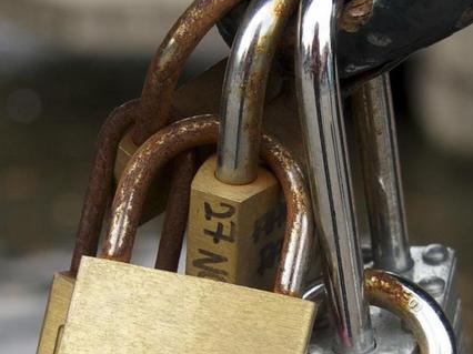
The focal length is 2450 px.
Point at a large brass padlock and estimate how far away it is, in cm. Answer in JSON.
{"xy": [68, 284], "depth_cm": 52.8}
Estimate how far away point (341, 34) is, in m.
0.473
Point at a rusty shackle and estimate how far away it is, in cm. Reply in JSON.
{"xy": [209, 137], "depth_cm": 49.2}
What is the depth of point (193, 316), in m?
0.475
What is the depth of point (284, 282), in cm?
49.4
